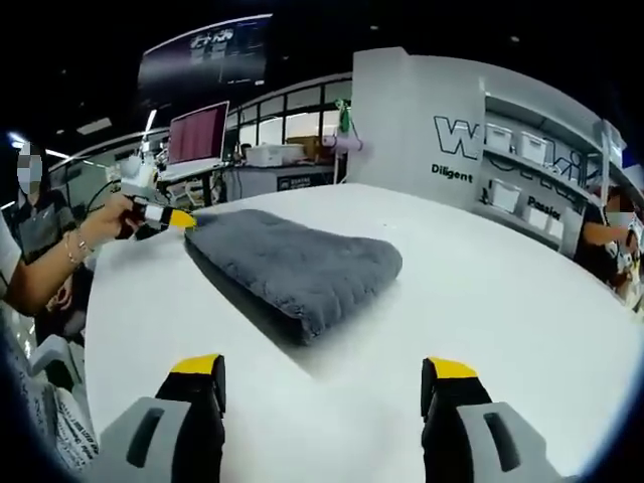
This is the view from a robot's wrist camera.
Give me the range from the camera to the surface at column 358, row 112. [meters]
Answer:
Somewhere near 2.31 m.
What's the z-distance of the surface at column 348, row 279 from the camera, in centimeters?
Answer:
20 cm, roughly.
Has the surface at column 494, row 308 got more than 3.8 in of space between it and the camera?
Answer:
yes
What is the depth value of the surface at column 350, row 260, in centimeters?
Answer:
I'd estimate 24 cm.
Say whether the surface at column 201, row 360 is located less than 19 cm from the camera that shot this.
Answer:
yes
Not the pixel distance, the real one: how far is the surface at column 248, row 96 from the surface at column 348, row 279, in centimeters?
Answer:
Roughly 587 cm.
